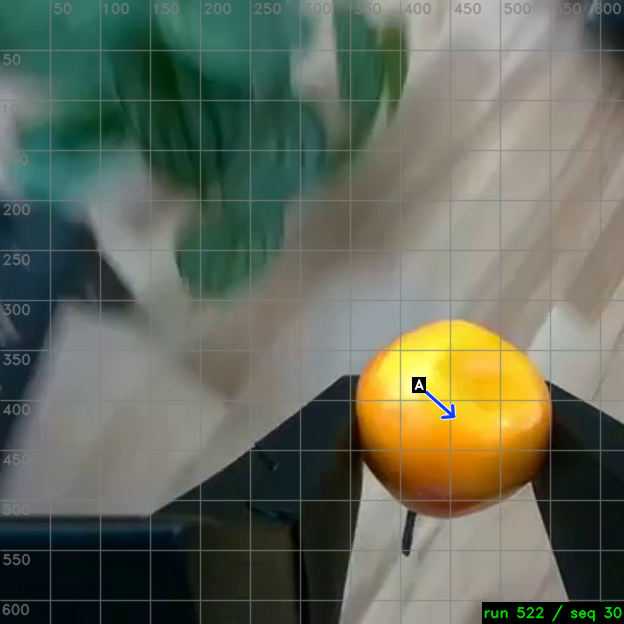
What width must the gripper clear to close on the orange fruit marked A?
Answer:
Close to 3 cm.
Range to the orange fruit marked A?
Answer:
The depth is 9 cm.
